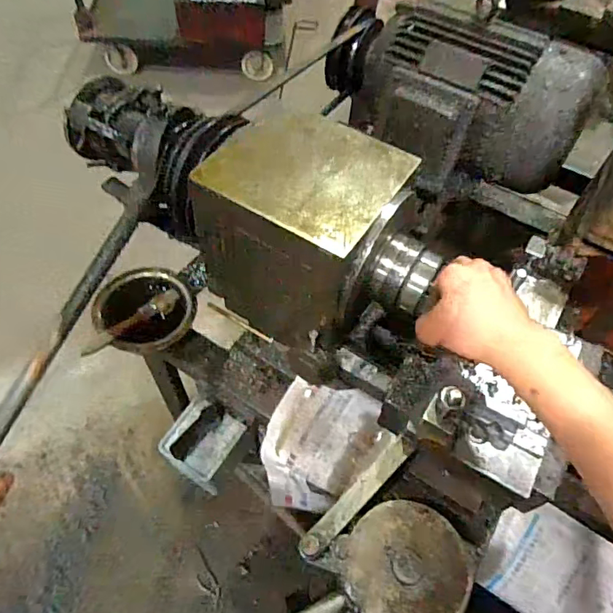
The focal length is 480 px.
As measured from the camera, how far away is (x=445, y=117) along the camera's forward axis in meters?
0.613

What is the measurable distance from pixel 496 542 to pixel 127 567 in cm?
109.0

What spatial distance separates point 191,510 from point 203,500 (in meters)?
0.035

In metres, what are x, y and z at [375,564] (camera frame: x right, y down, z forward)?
(0.056, 0.210, 0.395)

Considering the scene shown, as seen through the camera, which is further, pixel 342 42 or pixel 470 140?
pixel 342 42

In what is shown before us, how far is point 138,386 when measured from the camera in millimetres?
1430

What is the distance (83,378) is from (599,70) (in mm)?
1365

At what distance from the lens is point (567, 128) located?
60.8 centimetres

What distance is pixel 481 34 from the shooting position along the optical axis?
2.147 feet

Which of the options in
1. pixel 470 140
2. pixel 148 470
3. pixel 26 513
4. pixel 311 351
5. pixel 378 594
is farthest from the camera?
pixel 148 470

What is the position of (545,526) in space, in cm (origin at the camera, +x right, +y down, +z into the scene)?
(26.6, 24.4, 54.0)

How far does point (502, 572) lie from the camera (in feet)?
1.769

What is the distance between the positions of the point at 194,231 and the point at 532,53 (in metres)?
0.495

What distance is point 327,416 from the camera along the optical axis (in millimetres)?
618

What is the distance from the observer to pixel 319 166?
0.471 metres

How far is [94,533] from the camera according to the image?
1.264 m

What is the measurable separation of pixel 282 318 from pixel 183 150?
207 millimetres

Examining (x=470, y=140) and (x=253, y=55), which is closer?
(x=470, y=140)

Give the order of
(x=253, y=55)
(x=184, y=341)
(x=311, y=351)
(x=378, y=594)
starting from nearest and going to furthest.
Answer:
1. (x=378, y=594)
2. (x=311, y=351)
3. (x=184, y=341)
4. (x=253, y=55)

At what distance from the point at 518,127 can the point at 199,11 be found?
199.6 cm

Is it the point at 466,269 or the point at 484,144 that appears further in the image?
the point at 484,144

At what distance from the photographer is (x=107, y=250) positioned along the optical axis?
502 mm

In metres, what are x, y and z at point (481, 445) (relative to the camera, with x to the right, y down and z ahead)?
(0.152, 0.121, 0.422)
